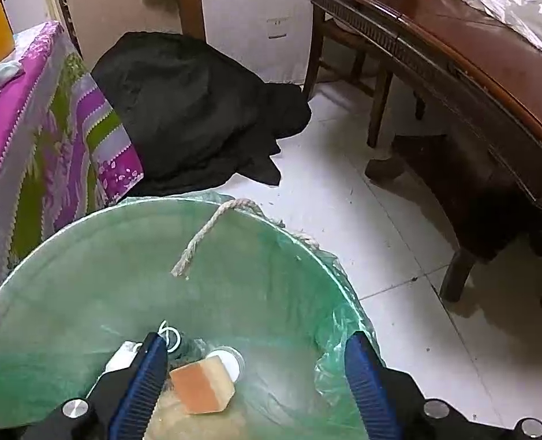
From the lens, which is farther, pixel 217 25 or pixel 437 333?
pixel 217 25

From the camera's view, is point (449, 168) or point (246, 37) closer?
point (449, 168)

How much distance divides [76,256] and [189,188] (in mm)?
1040

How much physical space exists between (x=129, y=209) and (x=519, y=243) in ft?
4.21

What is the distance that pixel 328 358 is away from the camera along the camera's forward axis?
0.19 m

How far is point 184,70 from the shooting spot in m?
1.26

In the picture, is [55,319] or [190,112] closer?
[55,319]

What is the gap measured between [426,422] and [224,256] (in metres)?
0.19

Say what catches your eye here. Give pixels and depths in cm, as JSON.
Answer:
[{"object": "green plastic bag", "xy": [316, 256], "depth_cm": 20.8}, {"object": "orange block", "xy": [200, 387], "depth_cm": 28.1}, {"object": "white round lid", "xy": [230, 361], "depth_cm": 29.3}]

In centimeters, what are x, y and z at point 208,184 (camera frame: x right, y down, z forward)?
(-22.5, -12.8, 125.8)

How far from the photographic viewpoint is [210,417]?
277 millimetres

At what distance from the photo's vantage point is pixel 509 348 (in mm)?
819

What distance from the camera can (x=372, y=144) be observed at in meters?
1.38

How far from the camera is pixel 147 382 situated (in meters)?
0.09

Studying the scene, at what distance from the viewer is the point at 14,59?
444 millimetres

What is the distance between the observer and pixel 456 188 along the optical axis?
3.131 feet

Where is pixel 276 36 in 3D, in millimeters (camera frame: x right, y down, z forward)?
(32, -830, 1450)

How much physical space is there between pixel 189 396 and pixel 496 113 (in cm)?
43.6
